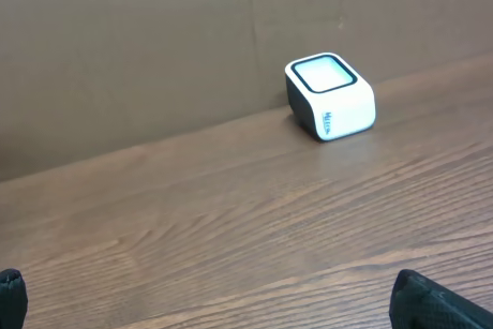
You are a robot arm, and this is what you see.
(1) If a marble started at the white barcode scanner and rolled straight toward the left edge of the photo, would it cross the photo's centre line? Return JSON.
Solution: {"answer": "yes"}
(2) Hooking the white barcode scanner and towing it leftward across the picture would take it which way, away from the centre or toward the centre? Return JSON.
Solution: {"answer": "toward the centre"}
